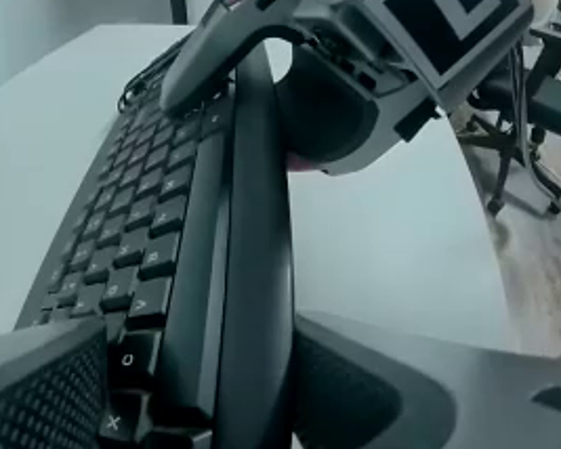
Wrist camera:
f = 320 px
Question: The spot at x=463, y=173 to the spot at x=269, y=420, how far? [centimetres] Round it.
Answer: 29 cm

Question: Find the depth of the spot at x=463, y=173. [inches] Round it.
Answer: 12 in

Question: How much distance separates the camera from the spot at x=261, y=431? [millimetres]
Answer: 94 mm

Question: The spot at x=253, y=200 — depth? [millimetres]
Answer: 125 mm

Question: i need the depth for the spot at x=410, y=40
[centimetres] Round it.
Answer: 10 cm

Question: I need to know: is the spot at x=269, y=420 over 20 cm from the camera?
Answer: No

